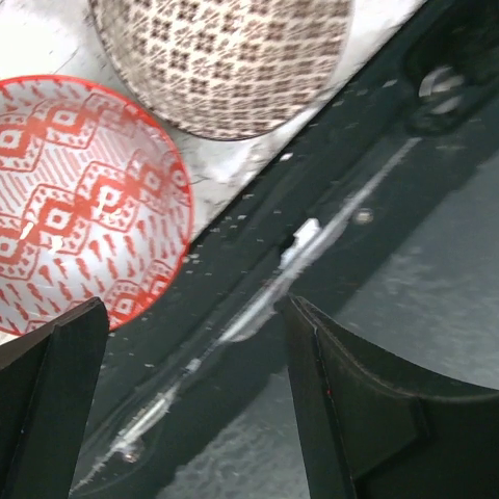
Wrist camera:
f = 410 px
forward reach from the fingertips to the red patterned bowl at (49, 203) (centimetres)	8.1
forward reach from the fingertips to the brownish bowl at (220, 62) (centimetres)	13.9
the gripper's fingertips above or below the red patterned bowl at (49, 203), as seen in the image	below
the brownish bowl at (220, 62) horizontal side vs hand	right
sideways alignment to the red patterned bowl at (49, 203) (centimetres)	left 8.1
